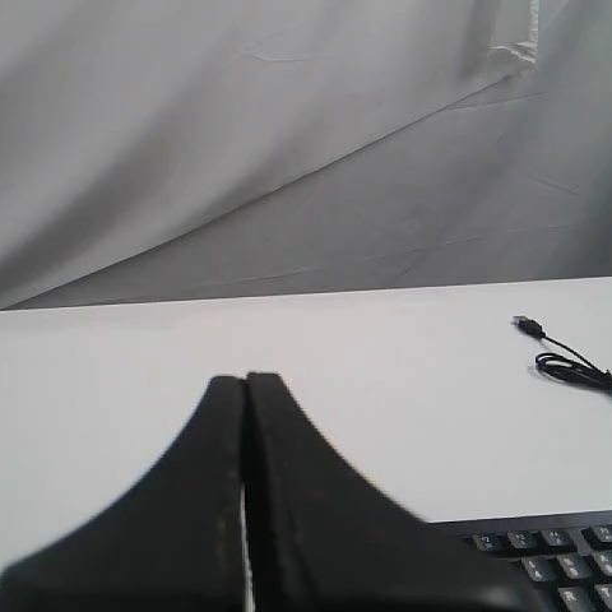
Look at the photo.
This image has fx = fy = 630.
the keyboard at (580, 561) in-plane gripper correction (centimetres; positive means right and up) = (12, -10)
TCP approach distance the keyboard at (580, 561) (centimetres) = 7
